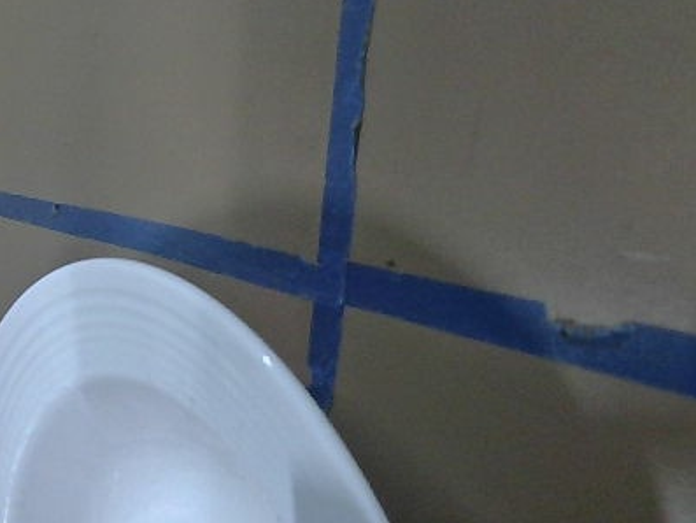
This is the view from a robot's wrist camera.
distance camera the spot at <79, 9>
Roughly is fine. 263 mm
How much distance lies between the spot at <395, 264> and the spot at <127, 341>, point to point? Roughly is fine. 68 mm
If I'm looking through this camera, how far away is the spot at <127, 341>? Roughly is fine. 190 mm
